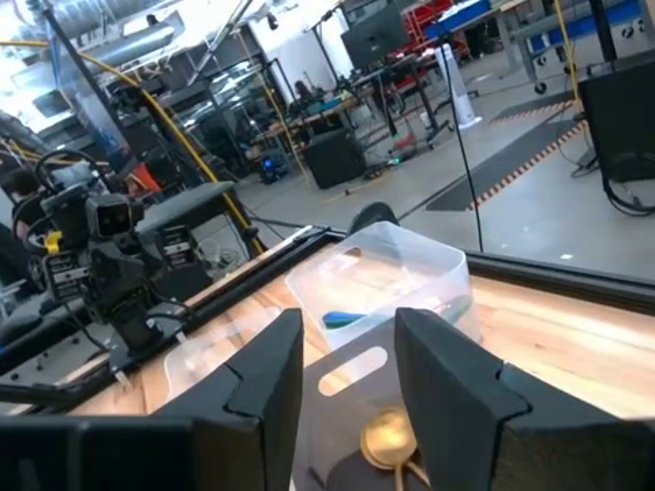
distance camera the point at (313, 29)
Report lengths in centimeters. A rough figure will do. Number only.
486
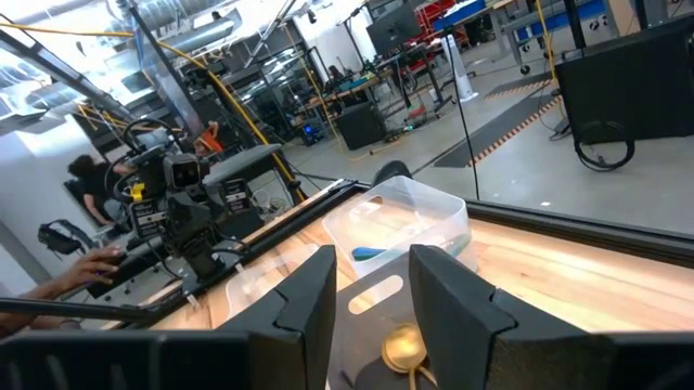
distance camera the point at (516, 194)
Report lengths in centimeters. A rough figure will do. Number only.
204
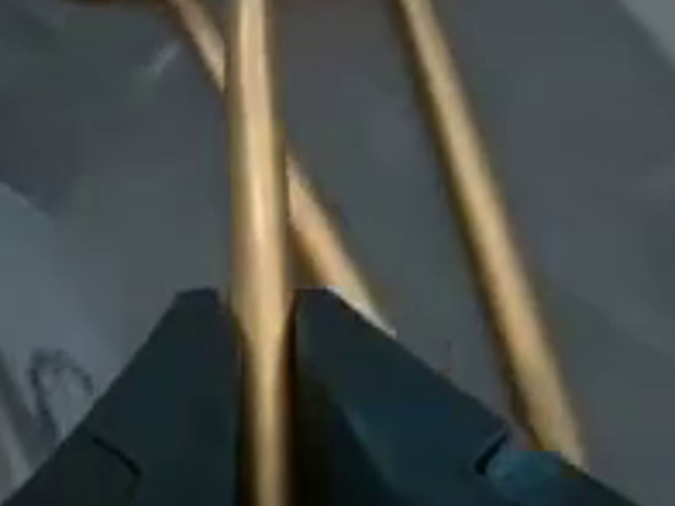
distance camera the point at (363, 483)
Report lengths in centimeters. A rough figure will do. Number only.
8
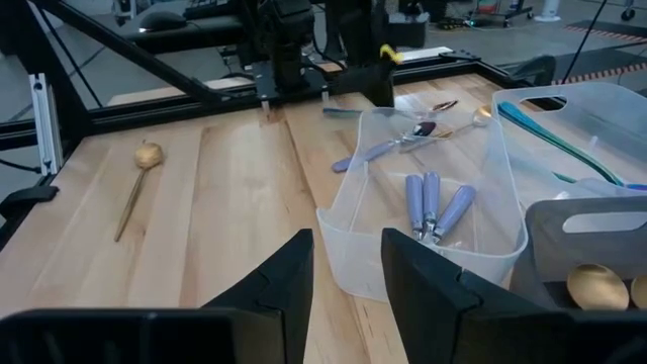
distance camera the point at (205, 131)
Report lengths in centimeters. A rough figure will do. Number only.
52
